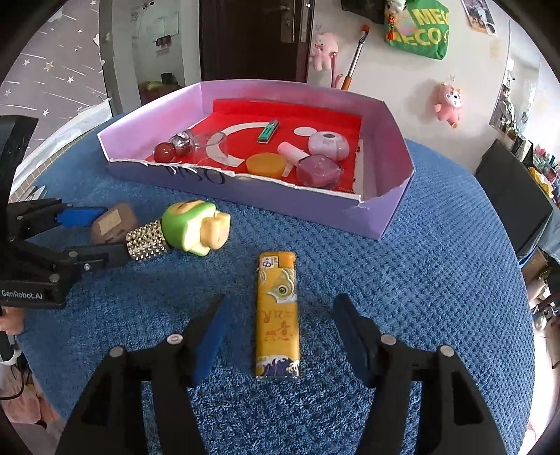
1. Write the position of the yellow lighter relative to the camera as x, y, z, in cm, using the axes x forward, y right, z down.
(12.2, -0.2, 2.9)
